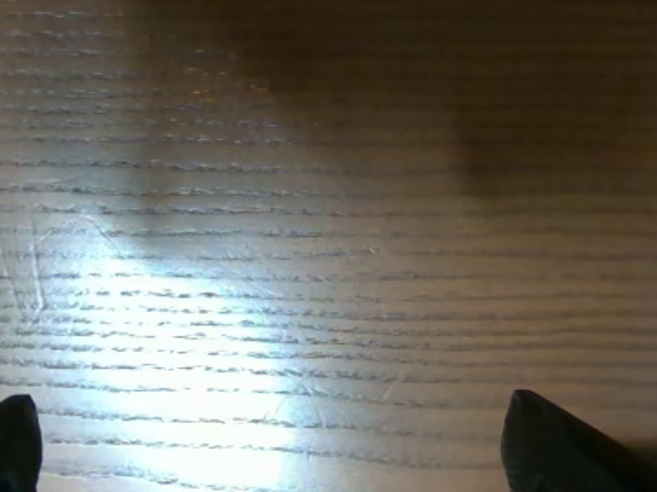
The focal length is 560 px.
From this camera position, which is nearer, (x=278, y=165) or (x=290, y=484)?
(x=278, y=165)

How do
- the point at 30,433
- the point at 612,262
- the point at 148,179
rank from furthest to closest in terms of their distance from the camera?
the point at 612,262
the point at 148,179
the point at 30,433

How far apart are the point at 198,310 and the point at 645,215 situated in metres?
0.110

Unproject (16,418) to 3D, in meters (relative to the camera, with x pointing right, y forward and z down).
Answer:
(-0.049, 0.084, 0.027)

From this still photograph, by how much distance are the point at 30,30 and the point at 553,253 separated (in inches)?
5.09

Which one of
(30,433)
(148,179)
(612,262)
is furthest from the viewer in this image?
(612,262)

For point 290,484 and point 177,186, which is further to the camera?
point 290,484

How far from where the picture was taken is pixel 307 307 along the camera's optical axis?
139mm

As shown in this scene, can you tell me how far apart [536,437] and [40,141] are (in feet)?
0.368

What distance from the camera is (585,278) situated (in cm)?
14.6

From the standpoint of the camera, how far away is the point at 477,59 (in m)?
0.124

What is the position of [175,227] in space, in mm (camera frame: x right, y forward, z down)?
(-36, 128, -4)

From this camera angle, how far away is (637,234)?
0.470ft

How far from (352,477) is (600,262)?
86mm

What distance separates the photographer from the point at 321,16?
0.383 feet

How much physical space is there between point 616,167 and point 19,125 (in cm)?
13.5

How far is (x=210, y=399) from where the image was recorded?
14.5cm

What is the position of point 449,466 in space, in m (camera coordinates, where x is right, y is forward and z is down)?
(0.033, 0.161, 0.061)

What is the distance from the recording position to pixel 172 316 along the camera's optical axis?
136mm

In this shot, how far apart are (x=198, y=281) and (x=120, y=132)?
3.9cm

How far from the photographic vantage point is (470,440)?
0.159 metres

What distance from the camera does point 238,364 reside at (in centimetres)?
14.3

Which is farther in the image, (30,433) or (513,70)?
(513,70)
